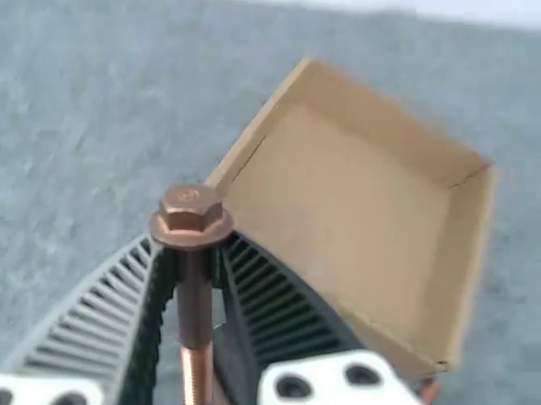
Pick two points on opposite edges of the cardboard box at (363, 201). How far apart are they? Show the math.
True span ≈ 15.9 cm
Endpoints: (257, 115), (473, 290)
Span in the image = √((473 − 257)² + (290 − 115)²) = 278 px
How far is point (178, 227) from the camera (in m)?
0.109
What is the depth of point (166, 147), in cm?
30.1
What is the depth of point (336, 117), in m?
0.339
